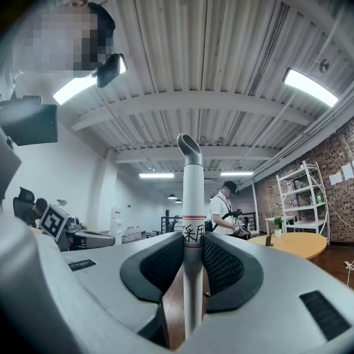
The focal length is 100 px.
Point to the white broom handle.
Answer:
(193, 201)

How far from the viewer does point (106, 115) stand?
1.858 meters

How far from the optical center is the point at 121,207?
4280mm

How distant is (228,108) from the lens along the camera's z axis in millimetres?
1531

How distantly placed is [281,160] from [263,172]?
120.7 cm

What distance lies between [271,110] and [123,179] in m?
5.483

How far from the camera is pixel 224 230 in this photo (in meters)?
1.288

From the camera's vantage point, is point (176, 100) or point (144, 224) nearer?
point (176, 100)

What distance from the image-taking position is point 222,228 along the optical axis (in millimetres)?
1300

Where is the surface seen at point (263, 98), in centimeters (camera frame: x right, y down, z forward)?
(173.1, -166.1, 140.1)

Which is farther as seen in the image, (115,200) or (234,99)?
(115,200)

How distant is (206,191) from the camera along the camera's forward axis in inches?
256.75

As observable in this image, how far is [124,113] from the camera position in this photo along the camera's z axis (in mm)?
1843

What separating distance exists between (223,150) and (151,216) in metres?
5.493

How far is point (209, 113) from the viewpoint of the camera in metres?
2.088

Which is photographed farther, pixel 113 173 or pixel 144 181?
pixel 144 181

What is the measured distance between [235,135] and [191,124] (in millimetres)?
1354

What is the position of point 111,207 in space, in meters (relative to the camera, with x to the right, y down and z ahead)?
(-2.420, 1.101, 3.521)
